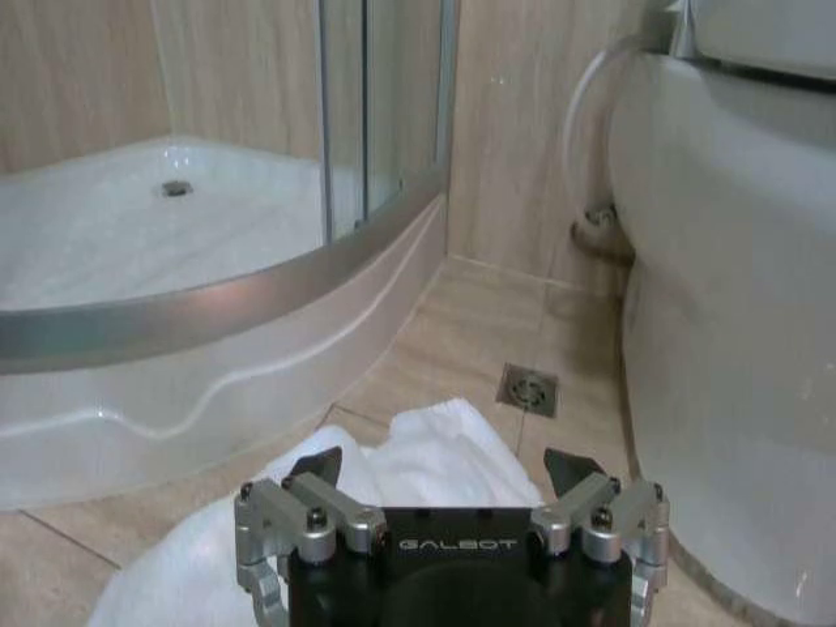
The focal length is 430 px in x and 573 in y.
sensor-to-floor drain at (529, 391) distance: 73 cm.
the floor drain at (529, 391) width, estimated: 9 cm.
